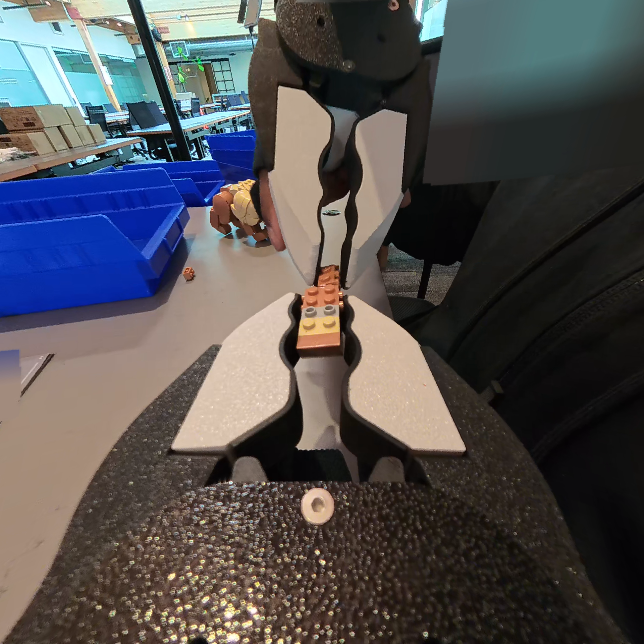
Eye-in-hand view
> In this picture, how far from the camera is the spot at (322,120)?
Looks like 13.1 centimeters.
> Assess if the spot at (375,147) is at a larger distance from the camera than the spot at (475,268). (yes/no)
No.
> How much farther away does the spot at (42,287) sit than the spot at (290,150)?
Roughly 16.6 centimeters farther from the camera.
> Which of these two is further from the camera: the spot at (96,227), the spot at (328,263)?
The spot at (328,263) sits farther back.
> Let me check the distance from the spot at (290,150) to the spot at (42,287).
Best guess: 33.6 centimeters.
